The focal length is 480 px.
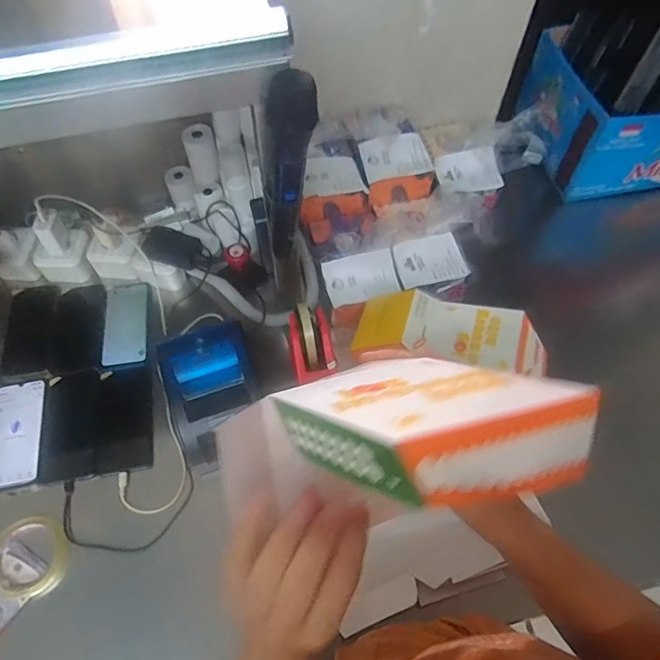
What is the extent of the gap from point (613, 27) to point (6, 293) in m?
1.092

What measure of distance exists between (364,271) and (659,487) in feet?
2.416

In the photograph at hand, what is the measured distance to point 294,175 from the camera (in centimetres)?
51.7

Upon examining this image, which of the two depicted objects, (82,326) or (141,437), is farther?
(82,326)

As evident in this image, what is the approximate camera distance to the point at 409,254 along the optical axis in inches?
30.03

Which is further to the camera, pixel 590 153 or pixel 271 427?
pixel 590 153

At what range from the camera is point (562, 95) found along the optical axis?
852mm

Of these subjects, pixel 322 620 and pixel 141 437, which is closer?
pixel 322 620

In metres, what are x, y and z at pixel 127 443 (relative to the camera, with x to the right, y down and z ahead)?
(-0.296, 0.166, 0.673)

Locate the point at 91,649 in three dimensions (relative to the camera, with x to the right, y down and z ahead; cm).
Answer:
(-33.9, 45.4, 63.4)

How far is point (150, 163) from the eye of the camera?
0.860 m

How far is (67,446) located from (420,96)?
0.813m

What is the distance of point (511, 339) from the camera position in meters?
0.635

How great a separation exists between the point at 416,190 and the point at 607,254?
0.413 meters

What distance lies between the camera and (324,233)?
79.6cm

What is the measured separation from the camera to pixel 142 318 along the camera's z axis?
767 millimetres

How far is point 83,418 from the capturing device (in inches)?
26.86

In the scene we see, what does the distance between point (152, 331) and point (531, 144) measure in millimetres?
694

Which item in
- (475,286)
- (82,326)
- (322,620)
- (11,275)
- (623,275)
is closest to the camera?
(322,620)

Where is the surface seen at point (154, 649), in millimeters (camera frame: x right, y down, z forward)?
(-259, 470, 663)

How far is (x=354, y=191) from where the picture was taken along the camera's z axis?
0.779 metres

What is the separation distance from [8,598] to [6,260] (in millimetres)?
523

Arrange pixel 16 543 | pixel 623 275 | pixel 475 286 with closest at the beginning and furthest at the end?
1. pixel 16 543
2. pixel 623 275
3. pixel 475 286
